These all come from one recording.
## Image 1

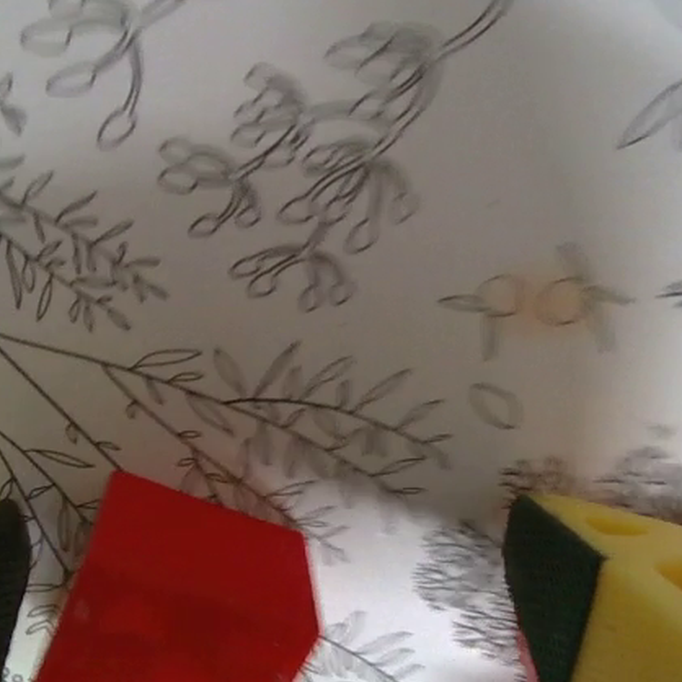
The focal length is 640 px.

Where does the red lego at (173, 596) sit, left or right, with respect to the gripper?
Should be left.
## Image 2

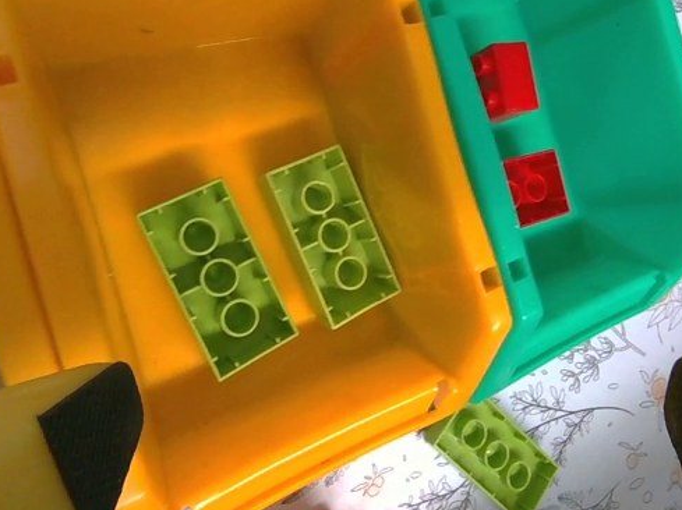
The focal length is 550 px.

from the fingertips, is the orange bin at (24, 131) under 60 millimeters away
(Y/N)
N
